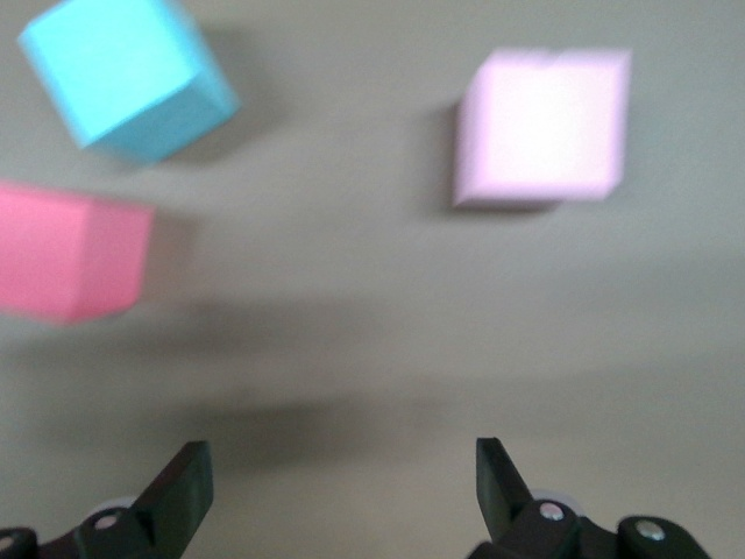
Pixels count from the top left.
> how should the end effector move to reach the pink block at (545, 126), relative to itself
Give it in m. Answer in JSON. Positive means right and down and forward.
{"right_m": 0.09, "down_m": -0.12, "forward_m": 0.05}
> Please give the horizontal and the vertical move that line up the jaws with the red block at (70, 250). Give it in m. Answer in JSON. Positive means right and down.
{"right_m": -0.13, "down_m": -0.07}
